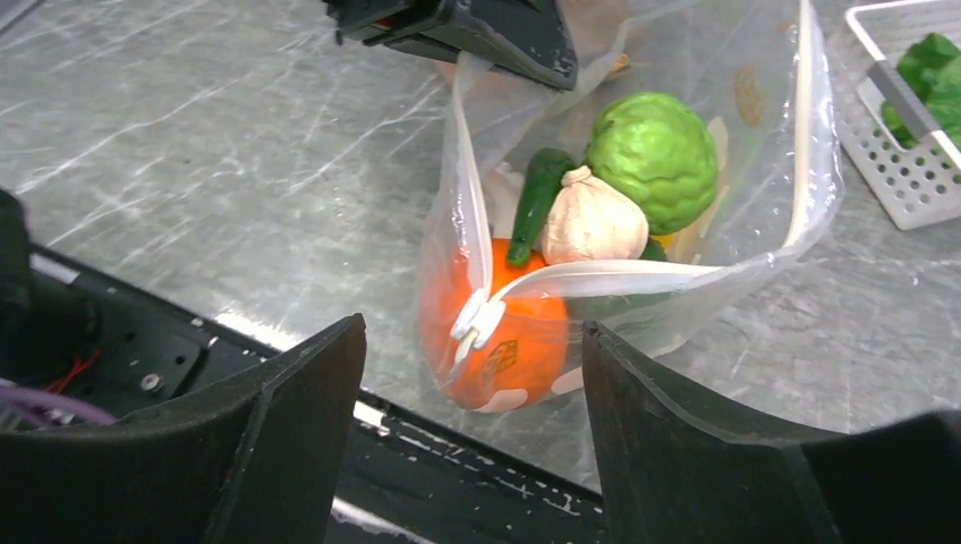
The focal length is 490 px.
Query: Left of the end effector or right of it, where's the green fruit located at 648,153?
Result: The answer is right.
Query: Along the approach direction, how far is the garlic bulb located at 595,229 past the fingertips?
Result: 64 mm.
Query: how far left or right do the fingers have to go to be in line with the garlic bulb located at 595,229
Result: Best guess: 50 mm to the right.
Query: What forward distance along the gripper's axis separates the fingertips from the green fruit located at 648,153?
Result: 108 mm along the approach axis.
